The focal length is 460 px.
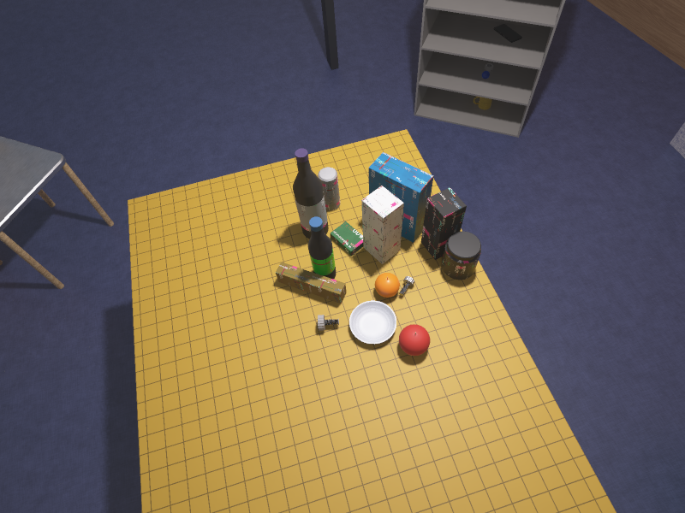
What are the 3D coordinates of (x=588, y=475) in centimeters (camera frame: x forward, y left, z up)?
(95.2, -50.5, -45.0)

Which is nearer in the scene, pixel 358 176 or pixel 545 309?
pixel 358 176

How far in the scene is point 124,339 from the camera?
1980 millimetres

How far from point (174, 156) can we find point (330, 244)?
1.772m

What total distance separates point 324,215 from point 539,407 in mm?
698

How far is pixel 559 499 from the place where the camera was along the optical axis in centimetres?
93.2

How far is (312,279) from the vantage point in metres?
1.186

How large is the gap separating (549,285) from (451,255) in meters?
1.058

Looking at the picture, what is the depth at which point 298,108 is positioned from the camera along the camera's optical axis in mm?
2721

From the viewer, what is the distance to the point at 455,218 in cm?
113.0

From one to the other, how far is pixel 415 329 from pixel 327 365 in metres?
0.228

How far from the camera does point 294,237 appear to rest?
1325mm

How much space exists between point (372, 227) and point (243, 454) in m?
0.603

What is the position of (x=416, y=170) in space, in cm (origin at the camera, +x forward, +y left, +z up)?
(114.9, -18.3, 21.3)

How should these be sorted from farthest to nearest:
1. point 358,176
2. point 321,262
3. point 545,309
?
1. point 545,309
2. point 358,176
3. point 321,262

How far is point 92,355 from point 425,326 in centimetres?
150.6

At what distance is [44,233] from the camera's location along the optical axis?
2.322 meters

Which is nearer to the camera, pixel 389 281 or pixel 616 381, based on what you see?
pixel 389 281

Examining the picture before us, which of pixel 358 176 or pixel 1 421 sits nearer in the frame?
pixel 358 176

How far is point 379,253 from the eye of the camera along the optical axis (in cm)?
122.6

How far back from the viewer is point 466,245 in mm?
1147

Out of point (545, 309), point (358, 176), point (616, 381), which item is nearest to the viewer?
point (358, 176)

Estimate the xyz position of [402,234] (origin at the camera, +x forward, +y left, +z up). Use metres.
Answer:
(1.292, -0.168, 0.061)
